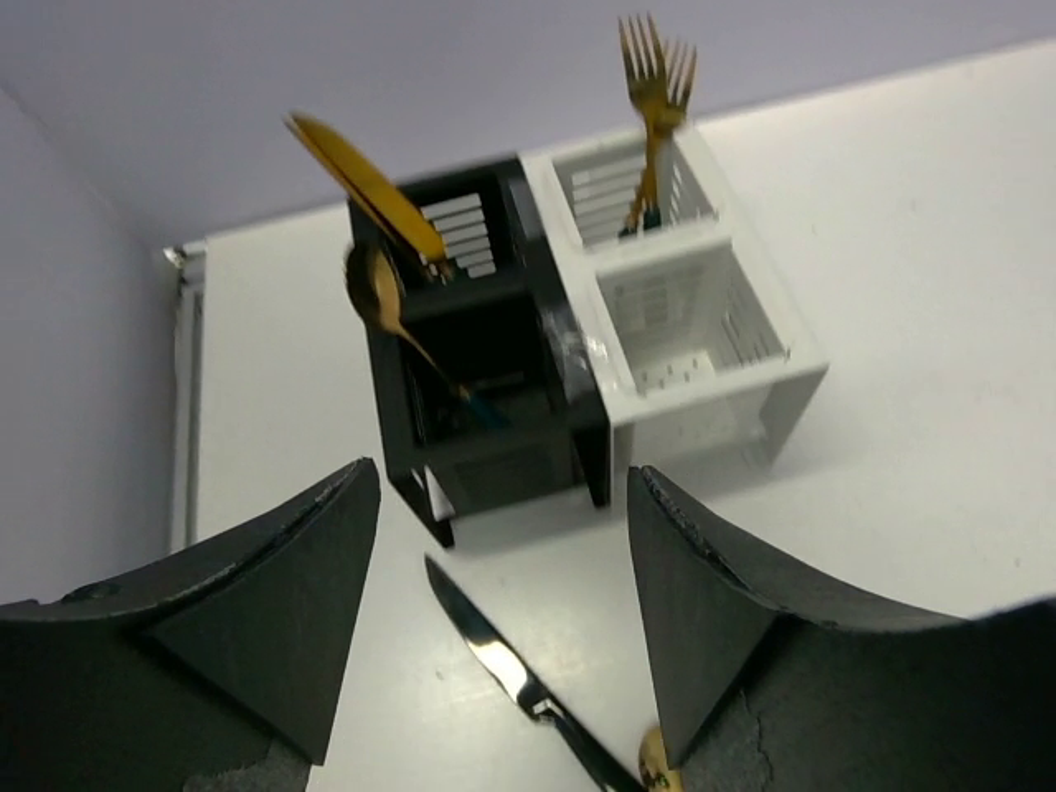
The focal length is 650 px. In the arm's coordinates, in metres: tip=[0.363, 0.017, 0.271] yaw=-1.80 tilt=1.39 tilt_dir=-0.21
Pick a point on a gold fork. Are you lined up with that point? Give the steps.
Gold fork: pixel (672, 111)
Going straight down, the gripper lands at: (569, 649)
Offset right in the picture ≈ 0.076 m
Offset up in the picture ≈ 0.276 m
Picture right, in the arm's axes = (cos(yaw), sin(yaw)) = (cos(-1.80), sin(-1.80)) = (-0.227, -0.974)
Picture up, in the arm's axes = (-sin(yaw), cos(yaw)) = (0.974, -0.227)
Move = offset right × picture right + offset up × picture up = 0.076 × (-0.227, -0.974) + 0.276 × (0.974, -0.227) = (0.252, -0.137) m
Target = tip + move = (0.363, 0.017) + (0.252, -0.137) = (0.615, -0.120) m
Distance to move = √(0.252² + (-0.137)²) = 0.287 m
Lined up (within 0.02 m)? 0.287 ≥ 0.02, so no
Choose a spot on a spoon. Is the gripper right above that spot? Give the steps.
Spoon: pixel (372, 287)
Going straight down, the gripper lands at: (569, 649)
Offset right in the picture ≈ -0.081 m
Offset up in the picture ≈ 0.140 m
Picture right, in the arm's axes = (cos(yaw), sin(yaw)) = (cos(-1.80), sin(-1.80)) = (-0.227, -0.974)
Picture up, in the arm's axes = (-sin(yaw), cos(yaw)) = (0.974, -0.227)
Move = offset right × picture right + offset up × picture up = -0.081 × (-0.227, -0.974) + 0.140 × (0.974, -0.227) = (0.155, 0.047) m
Target = tip + move = (0.363, 0.017) + (0.155, 0.047) = (0.518, 0.064) m
Distance to move = √(0.155² + 0.047²) = 0.162 m
Lined up (within 0.02 m)? 0.162 ≥ 0.02, so no
